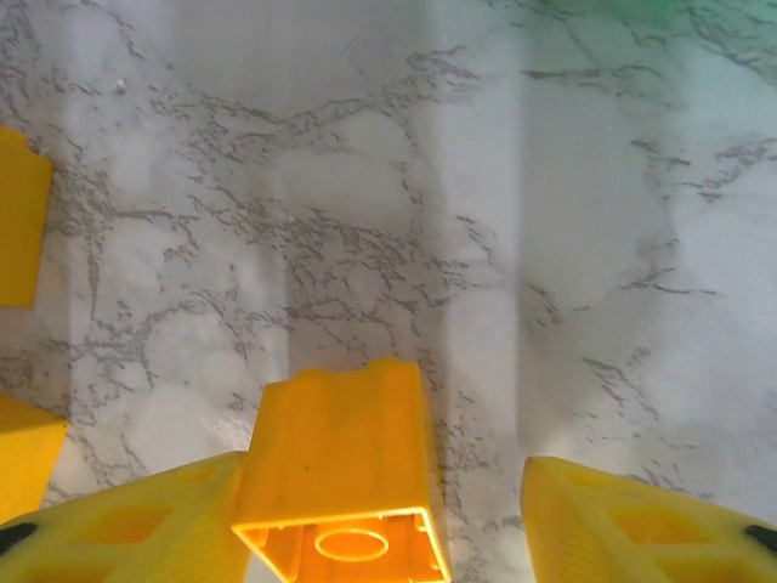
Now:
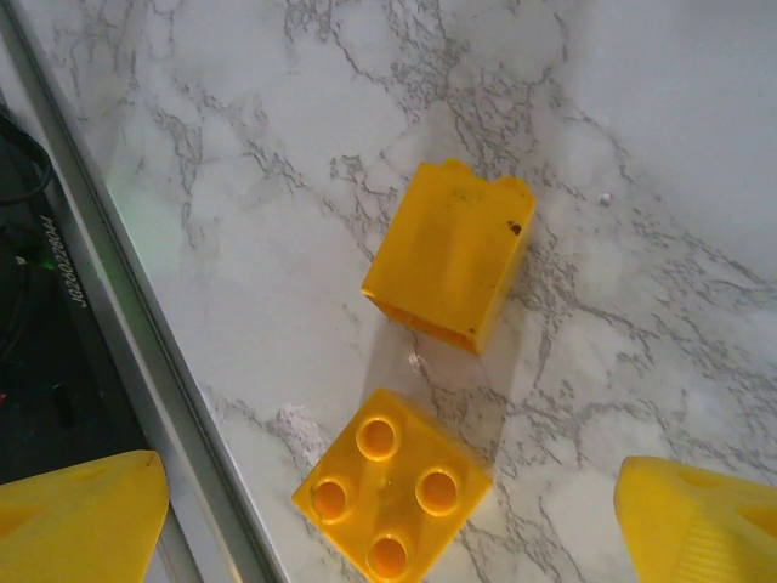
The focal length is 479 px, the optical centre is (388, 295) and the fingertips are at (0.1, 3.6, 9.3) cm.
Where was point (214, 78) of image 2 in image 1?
out of view
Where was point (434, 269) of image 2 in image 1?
out of view
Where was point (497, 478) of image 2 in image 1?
[77, 432]
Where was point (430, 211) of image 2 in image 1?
out of view
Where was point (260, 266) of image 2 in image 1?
out of view
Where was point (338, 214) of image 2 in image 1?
out of view
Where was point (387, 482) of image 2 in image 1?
out of view
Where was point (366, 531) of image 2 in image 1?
out of view
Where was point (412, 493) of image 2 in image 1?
out of view
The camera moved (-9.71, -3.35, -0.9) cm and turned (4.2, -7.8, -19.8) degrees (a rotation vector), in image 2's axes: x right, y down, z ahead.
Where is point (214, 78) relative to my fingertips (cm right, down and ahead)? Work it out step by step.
In image 1: out of view, so can't triangulate
Depth by eye ≈ 19.0 cm
Right of the camera = (x - centre x) * depth / focal length = (214 - 388) * 19.0 / 479 = -6.9 cm
Down from the camera = (y - centre y) * depth / focal length = (78 - 295) * 19.0 / 479 = -8.6 cm
Offset = (right, down, depth) - fingertips = (-6.9, -8.6, 19.0) - (0.1, 3.6, 9.3) = (-7.0, -12.2, 9.7) cm
Would the fingertips close on that exact spot? no
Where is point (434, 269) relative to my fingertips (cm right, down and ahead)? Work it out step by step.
In image 1: out of view, so can't triangulate
Depth by eye ≈ 11.7 cm
Right of the camera = (x - centre x) * depth / focal length = (434 - 388) * 11.7 / 479 = 1.1 cm
Down from the camera = (y - centre y) * depth / focal length = (269 - 295) * 11.7 / 479 = -0.6 cm
Offset = (right, down, depth) - fingertips = (1.1, -0.6, 11.7) - (0.1, 3.6, 9.3) = (1.0, -4.2, 2.4) cm
Would the fingertips close on that exact spot? no
